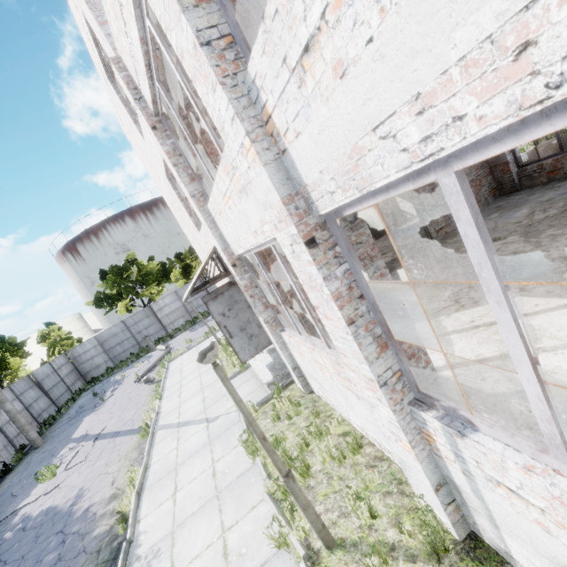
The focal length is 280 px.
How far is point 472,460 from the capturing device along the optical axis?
2.52m

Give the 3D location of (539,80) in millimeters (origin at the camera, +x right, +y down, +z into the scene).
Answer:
(829, -657, 916)

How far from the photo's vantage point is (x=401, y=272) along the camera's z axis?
8734mm

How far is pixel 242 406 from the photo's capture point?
353 cm

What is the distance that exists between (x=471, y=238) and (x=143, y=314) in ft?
106

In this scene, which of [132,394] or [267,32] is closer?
[267,32]

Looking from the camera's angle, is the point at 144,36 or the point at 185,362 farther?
the point at 185,362

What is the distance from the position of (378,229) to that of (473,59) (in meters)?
15.2

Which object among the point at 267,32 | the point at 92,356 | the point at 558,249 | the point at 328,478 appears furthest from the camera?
the point at 92,356

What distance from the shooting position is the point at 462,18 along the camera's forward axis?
1.00m

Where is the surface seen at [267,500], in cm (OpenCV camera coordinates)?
(-28, 385, 504)

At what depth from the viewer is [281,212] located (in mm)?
2684

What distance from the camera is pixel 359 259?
2826 mm

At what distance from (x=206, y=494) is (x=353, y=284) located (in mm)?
6052

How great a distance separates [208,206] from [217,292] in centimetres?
456

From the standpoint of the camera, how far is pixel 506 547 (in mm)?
2854

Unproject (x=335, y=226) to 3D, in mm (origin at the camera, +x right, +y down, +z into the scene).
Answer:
(480, -529, 2623)

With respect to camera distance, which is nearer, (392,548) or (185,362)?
(392,548)

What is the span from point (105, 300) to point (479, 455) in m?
33.6

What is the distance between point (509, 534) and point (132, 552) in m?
6.69

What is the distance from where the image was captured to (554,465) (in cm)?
190

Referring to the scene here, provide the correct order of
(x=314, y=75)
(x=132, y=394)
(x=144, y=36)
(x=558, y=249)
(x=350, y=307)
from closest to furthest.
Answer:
(x=314, y=75)
(x=350, y=307)
(x=144, y=36)
(x=558, y=249)
(x=132, y=394)

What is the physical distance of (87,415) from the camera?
17.1m
